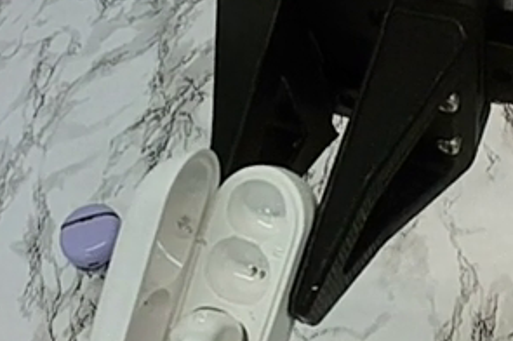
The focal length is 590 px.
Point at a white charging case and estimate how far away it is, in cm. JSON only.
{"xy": [204, 251], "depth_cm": 13.4}
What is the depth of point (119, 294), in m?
0.122
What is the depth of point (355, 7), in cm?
14.9
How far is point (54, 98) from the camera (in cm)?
55.4
